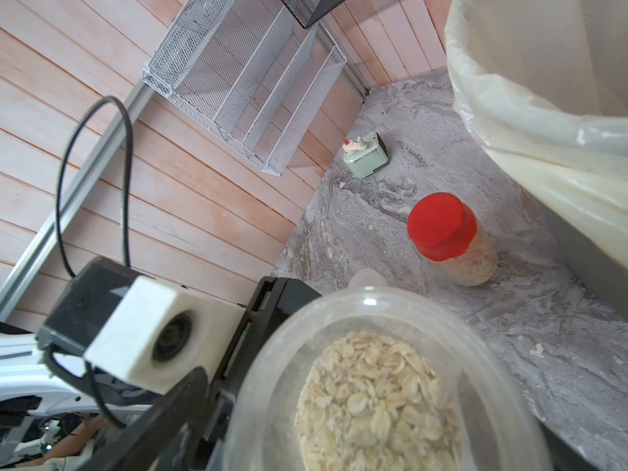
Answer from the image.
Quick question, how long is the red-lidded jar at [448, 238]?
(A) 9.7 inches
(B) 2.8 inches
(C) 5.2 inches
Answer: (C)
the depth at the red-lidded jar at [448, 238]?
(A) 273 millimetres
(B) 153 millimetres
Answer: (A)
